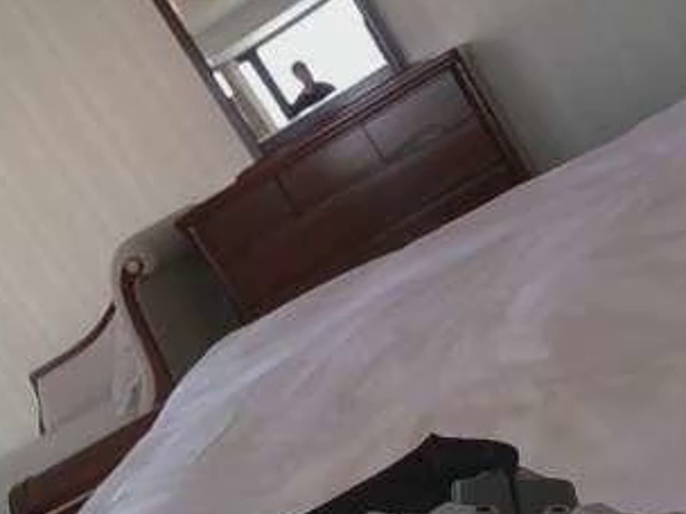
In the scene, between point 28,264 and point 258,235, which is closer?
point 258,235

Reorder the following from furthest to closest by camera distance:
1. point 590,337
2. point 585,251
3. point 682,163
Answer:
point 682,163 > point 585,251 > point 590,337

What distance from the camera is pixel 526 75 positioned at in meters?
3.251

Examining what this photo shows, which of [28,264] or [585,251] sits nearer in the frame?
[585,251]

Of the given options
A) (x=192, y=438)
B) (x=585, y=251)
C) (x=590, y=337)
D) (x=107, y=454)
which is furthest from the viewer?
(x=107, y=454)

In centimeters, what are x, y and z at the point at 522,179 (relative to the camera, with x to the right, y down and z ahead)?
(59.9, -25.9, 291.3)

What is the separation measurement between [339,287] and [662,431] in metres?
0.965

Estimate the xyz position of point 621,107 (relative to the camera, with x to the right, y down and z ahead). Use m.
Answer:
(1.034, -0.559, 3.203)

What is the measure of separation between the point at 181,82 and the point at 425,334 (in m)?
2.801

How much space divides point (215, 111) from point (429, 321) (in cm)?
271.6

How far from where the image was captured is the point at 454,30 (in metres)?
3.268

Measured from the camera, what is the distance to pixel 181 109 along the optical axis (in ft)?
11.667

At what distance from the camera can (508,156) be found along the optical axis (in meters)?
2.896

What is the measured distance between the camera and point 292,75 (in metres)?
3.405

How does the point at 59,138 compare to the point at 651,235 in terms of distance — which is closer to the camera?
the point at 651,235

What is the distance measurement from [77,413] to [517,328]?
3340 millimetres

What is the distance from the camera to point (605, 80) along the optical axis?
10.478 feet

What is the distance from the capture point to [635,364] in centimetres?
56.3

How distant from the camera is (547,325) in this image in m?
0.701

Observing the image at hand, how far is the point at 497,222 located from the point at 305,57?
7.421 ft

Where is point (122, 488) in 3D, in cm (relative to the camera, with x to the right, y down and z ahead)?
(-26.7, 28.6, 112.1)

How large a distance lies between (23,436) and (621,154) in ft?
11.408

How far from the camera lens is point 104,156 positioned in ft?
12.038
